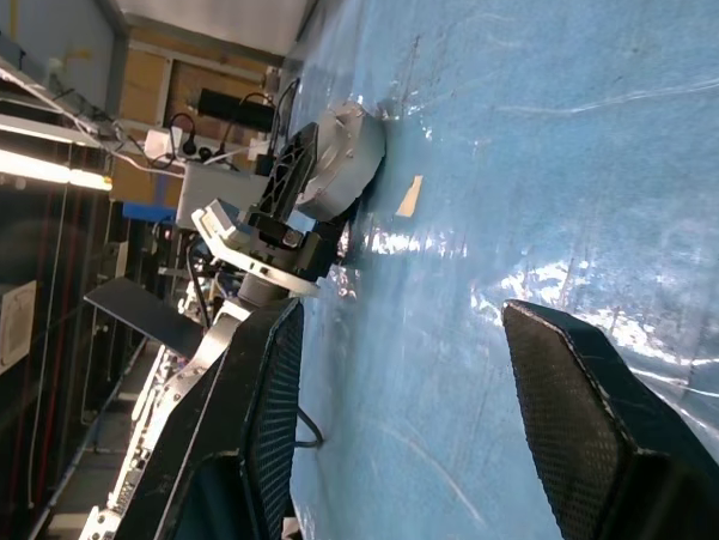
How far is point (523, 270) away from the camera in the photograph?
166 mm

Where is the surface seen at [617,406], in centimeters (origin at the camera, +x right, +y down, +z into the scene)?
(3.5, 1.9, 6.5)

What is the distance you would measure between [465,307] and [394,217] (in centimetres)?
11.1

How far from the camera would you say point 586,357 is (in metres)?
0.073

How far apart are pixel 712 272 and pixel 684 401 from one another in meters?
0.029

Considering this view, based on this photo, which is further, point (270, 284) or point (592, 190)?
point (270, 284)

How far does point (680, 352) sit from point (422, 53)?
0.246 m

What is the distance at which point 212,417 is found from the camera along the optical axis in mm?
66

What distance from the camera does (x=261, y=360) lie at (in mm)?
74

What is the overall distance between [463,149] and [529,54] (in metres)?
0.050

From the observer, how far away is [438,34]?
0.278m

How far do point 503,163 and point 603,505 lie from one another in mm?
148

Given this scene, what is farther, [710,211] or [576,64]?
[576,64]

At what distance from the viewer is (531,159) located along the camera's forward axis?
17.4 centimetres

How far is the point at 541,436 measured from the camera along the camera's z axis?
8.9 cm

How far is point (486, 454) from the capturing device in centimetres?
16.6

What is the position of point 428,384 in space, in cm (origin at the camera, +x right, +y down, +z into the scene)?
(3.1, 5.2, 21.3)

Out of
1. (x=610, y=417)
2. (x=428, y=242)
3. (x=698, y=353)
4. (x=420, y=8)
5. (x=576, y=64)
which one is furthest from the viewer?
(x=420, y=8)

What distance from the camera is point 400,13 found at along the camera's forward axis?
357 mm

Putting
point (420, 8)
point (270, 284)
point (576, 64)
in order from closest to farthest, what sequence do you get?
point (576, 64) → point (420, 8) → point (270, 284)

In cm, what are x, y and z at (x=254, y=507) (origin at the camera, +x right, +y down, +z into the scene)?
(-1.4, 3.2, 6.3)

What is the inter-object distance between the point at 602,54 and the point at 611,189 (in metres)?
0.047

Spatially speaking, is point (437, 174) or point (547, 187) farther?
point (437, 174)
